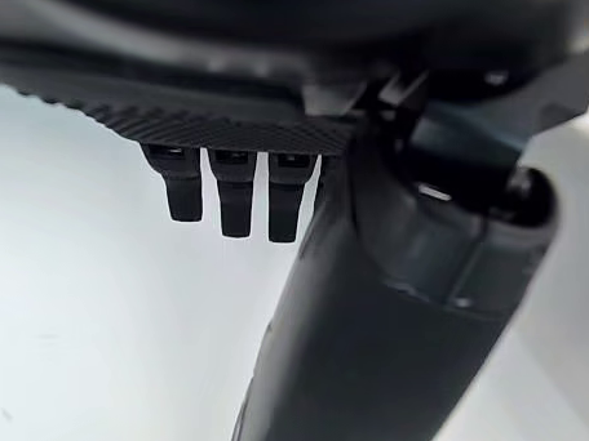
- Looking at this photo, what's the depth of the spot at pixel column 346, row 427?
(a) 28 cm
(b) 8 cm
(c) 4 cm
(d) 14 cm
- (b)
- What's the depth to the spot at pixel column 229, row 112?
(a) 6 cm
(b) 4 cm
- (a)
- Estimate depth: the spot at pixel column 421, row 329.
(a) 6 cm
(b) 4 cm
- (a)
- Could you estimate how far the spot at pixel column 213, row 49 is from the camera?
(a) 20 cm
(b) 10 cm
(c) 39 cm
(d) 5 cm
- (d)
